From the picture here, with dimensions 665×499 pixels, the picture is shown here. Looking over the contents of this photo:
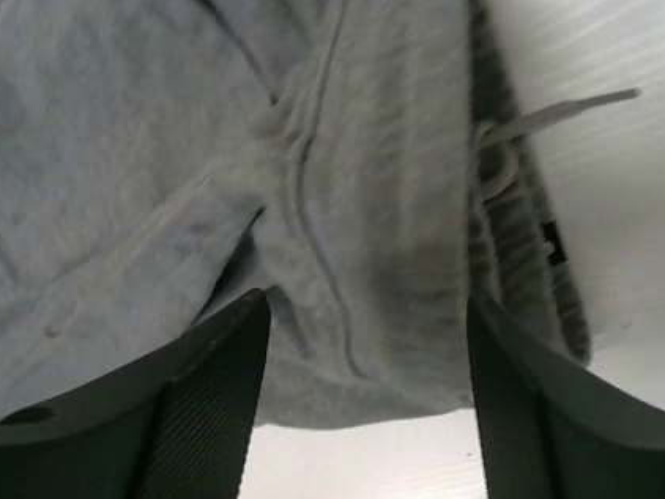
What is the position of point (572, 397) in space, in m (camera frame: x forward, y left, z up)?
(0.081, -0.033, -0.020)

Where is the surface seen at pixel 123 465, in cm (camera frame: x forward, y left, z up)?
(7.5, 2.4, -2.5)

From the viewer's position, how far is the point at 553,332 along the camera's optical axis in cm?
23.3

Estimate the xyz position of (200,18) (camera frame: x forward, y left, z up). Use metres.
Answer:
(0.253, 0.053, 0.094)

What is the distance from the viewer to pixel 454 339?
192mm

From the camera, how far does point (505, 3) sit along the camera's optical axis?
0.205 meters

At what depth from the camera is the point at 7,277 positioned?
1.166 feet

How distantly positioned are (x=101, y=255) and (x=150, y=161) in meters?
0.057

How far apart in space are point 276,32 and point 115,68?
8.2 centimetres

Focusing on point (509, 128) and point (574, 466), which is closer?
point (574, 466)

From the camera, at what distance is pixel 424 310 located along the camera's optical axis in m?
0.192

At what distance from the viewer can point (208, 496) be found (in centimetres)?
10.7

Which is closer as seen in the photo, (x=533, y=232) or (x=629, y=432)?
(x=629, y=432)

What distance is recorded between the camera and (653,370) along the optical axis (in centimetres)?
24.7

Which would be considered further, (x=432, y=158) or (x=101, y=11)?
(x=101, y=11)

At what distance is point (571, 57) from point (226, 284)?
0.163 metres

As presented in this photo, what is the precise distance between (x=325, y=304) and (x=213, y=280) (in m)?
0.076

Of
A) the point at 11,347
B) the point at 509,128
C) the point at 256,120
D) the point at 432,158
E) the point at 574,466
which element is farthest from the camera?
the point at 11,347

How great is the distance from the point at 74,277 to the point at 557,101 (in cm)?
24.9

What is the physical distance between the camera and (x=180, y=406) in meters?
0.092

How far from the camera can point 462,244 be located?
0.612ft

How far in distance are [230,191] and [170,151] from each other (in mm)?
71

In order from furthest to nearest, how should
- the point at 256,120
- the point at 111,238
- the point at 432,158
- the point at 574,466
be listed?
the point at 111,238 > the point at 256,120 > the point at 432,158 > the point at 574,466
